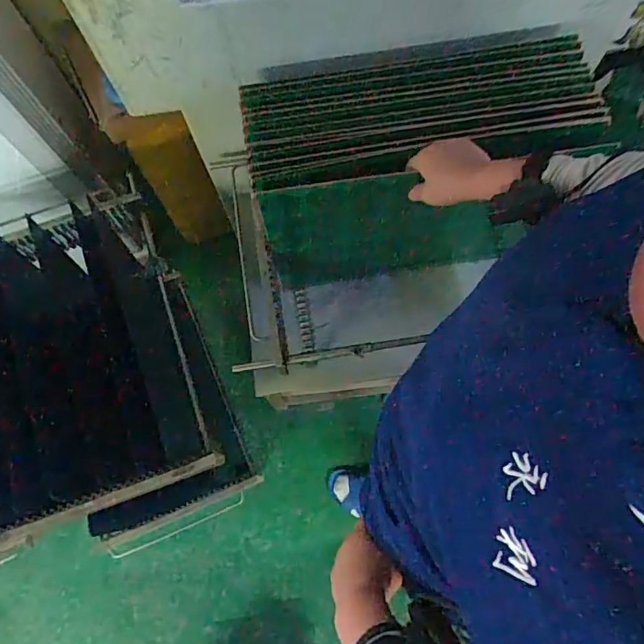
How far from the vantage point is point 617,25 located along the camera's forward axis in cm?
80.4

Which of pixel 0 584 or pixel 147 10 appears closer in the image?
pixel 147 10

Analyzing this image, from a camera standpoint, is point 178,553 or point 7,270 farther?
point 178,553

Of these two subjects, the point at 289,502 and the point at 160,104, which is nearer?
the point at 160,104

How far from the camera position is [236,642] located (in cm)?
138.6

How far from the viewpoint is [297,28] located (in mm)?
771

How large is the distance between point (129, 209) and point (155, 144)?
35.5 cm

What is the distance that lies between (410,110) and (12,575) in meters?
1.595

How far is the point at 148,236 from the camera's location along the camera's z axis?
1.185 metres

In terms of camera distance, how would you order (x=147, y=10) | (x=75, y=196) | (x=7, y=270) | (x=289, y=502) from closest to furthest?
1. (x=147, y=10)
2. (x=7, y=270)
3. (x=75, y=196)
4. (x=289, y=502)

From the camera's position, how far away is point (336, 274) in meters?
1.078

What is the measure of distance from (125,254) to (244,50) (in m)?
0.577

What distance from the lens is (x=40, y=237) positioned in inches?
41.71

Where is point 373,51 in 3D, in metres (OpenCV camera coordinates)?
(0.081, -0.425, 0.815)

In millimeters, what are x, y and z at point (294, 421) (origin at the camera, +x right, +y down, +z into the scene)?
(-83, 302, 1575)

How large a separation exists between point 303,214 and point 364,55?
0.268m

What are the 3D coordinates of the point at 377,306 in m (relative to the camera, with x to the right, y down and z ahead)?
(0.119, -0.033, 1.110)

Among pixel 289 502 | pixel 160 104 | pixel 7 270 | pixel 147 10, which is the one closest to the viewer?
pixel 147 10

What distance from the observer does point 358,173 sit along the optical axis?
0.734 metres

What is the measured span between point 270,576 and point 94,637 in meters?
0.522

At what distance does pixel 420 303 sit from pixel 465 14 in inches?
21.10

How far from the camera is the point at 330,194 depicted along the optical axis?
2.504 feet

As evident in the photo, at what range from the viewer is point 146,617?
4.713ft
